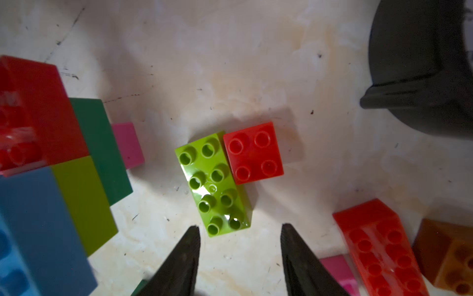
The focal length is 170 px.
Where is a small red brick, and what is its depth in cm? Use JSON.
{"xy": [254, 152], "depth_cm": 10.1}
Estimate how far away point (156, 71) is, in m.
0.123
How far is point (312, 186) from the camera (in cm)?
11.9
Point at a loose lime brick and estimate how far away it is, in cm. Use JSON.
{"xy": [215, 184], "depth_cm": 10.9}
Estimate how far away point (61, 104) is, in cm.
8.6
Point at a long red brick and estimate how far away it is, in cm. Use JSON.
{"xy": [384, 248], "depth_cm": 9.9}
